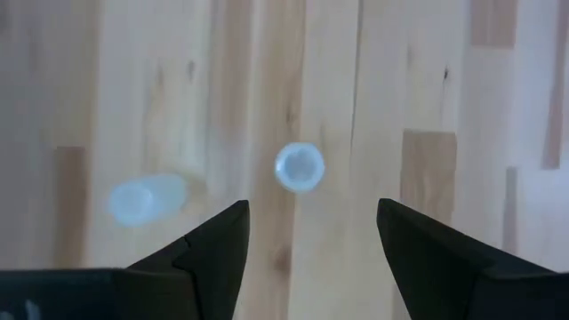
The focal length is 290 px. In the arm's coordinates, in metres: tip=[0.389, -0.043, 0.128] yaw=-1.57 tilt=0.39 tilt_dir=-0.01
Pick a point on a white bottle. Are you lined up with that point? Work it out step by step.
White bottle: at (299, 163)
Spot straight below the gripper: (299, 193)
Error right in the picture ≈ -0.003 m
Error up in the picture ≈ 0.023 m
Picture right, in the arm's axes = (cos(yaw), sin(yaw)) = (cos(-1.57), sin(-1.57)) = (0.001, -1.000)
Picture up, in the arm's axes = (-sin(yaw), cos(yaw)) = (1.000, 0.001)
Move = error right · picture right + error up · picture up = -0.003 · (0.001, -1.000) + 0.023 · (1.000, 0.001) = (0.023, 0.003) m
Target = tip + move = (0.389, -0.043) + (0.023, 0.003) = (0.412, -0.040) m
Length of the move = √(0.023² + 0.003²) = 0.023 m
Lined up (within 0.02 m)? 0.023 ≥ 0.02, so no
